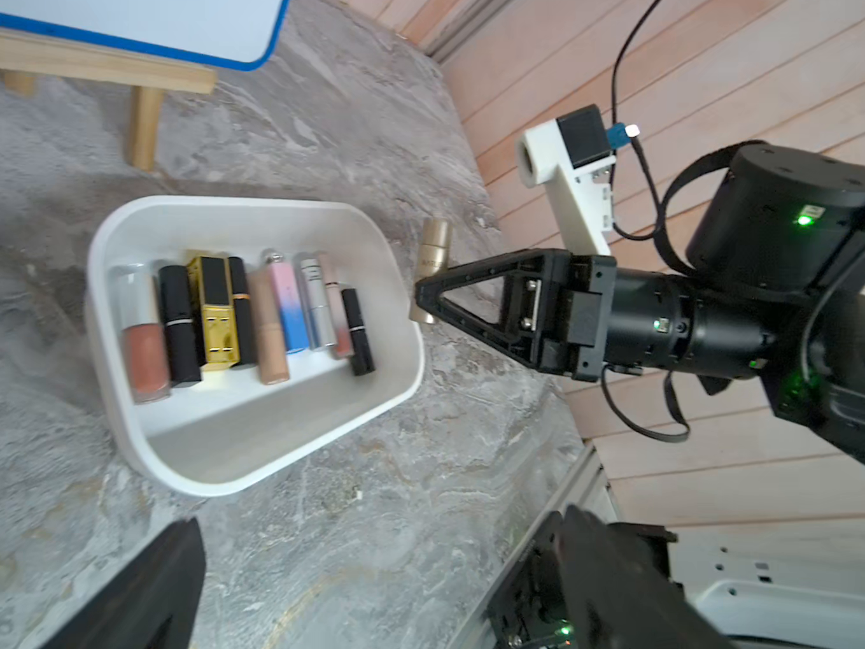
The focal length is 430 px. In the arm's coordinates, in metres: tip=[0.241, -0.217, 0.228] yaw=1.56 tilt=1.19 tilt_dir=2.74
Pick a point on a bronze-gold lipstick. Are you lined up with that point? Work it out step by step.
Bronze-gold lipstick: at (434, 243)
Where the gripper would land if it went straight down: (103, 558)
Gap right in the picture ≈ 0.098 m
Gap up in the picture ≈ 0.159 m
Picture right, in the arm's axes = (cos(yaw), sin(yaw)) = (cos(1.56), sin(1.56)) = (0.011, 1.000)
Picture up, in the arm's axes = (-sin(yaw), cos(yaw)) = (-1.000, 0.011)
Move = gap right · picture right + gap up · picture up = 0.098 · (0.011, 1.000) + 0.159 · (-1.000, 0.011) = (-0.158, 0.100) m
Target = tip + move = (0.241, -0.217) + (-0.158, 0.100) = (0.083, -0.117) m
Distance to move = √((-0.158)² + 0.100²) = 0.187 m
Lined up (within 0.02 m)? 0.187 ≥ 0.02, so no
